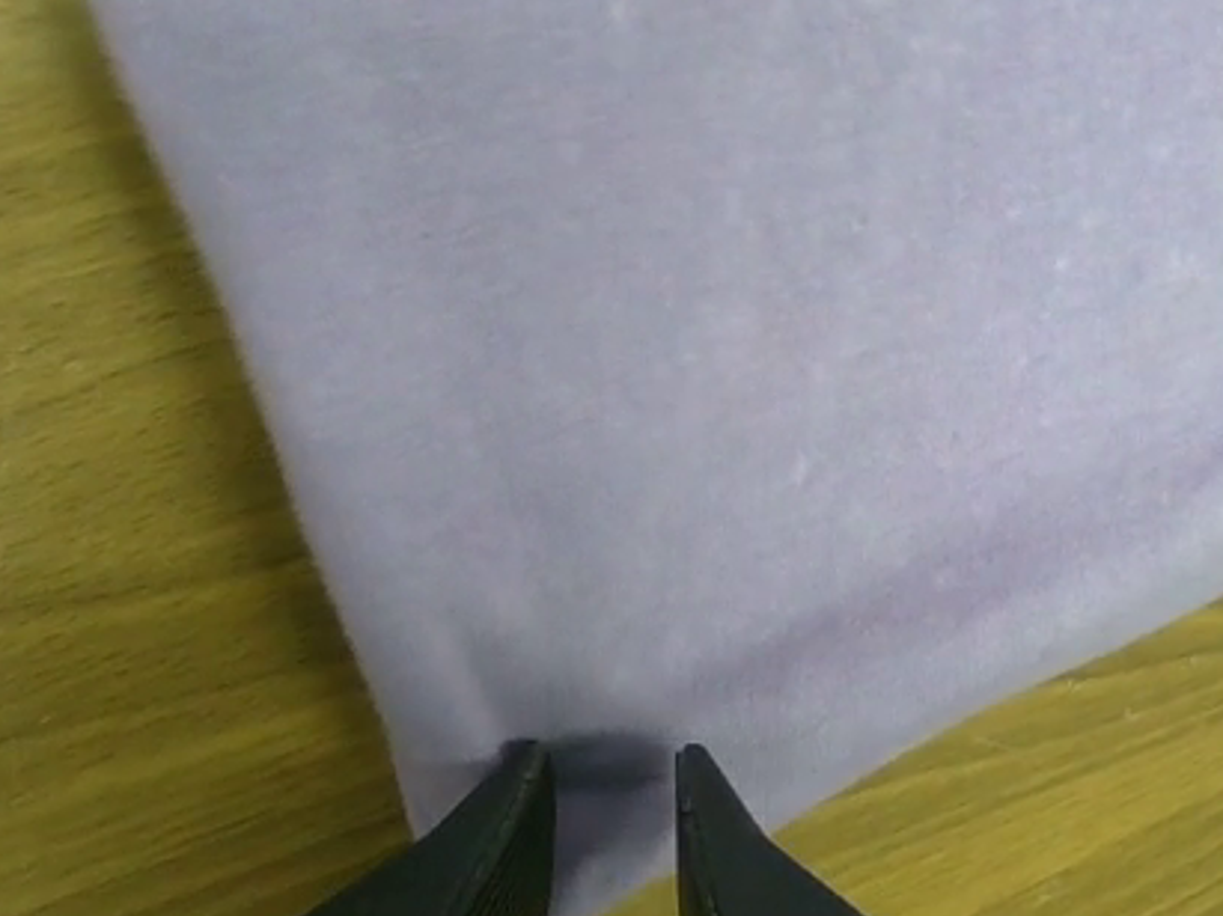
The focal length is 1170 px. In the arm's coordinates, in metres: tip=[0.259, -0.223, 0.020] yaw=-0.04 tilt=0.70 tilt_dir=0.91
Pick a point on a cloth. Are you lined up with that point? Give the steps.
Cloth: pixel (795, 319)
Where the gripper would land if it went straight down: (603, 770)
Error right in the picture ≈ 0.024 m
Error up in the picture ≈ 0.056 m
Picture right, in the arm's axes = (cos(yaw), sin(yaw)) = (cos(-0.04), sin(-0.04)) = (0.999, -0.040)
Picture up, in the arm's axes = (-sin(yaw), cos(yaw)) = (0.040, 0.999)
Move = error right × picture right + error up × picture up = 0.024 × (0.999, -0.040) + 0.056 × (0.040, 0.999) = (0.026, 0.055) m
New position = tip + move = (0.259, -0.223) + (0.026, 0.055) = (0.285, -0.168) m
Length of the move = √(0.026² + 0.055²) = 0.061 m
Lined up (within 0.02 m)? 0.061 ≥ 0.02, so no
